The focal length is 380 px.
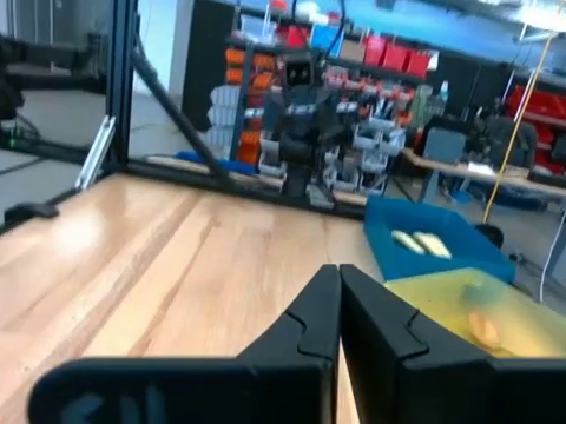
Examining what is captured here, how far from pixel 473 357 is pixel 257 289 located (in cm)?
43.0

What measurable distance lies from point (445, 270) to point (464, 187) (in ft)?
10.940

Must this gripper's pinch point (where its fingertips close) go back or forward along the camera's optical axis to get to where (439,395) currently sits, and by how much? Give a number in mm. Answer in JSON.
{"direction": "back", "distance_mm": 65}

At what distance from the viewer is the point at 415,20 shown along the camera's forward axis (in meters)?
4.282

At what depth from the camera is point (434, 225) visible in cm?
73.4

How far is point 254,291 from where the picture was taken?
0.468 m

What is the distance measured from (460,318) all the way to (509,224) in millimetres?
3758

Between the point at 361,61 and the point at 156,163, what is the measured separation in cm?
176.7

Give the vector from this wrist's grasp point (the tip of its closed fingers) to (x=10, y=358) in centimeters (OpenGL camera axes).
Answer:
(-23.3, -9.9, -20.1)

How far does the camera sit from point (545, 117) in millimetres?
3956

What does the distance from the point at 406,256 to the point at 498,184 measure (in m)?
2.009

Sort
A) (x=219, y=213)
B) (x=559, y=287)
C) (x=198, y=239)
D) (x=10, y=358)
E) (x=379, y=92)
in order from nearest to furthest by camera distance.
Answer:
(x=10, y=358), (x=198, y=239), (x=219, y=213), (x=379, y=92), (x=559, y=287)

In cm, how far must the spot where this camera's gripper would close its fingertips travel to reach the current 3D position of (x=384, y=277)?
47.5

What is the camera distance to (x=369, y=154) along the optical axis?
2372 millimetres

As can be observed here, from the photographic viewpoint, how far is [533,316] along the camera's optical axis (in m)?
0.429

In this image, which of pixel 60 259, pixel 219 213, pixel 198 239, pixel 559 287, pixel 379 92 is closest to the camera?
pixel 60 259

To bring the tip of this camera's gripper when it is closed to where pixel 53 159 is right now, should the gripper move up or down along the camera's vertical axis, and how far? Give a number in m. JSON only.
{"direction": "up", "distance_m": 0.120}

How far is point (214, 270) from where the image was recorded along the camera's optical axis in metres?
0.493

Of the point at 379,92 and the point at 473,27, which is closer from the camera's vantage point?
the point at 379,92

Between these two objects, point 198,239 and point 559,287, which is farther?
point 559,287

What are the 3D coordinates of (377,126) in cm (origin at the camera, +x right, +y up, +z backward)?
(57.8, 51.8, -228.0)

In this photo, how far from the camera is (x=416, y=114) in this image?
2.333m

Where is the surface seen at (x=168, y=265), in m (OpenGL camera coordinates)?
(-0.144, -0.068, -0.484)

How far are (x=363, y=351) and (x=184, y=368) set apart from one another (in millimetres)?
51

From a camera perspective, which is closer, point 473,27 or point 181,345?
point 181,345

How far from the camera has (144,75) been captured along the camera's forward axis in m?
0.699

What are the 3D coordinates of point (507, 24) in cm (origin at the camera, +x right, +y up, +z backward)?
(258.8, 216.6, -422.2)
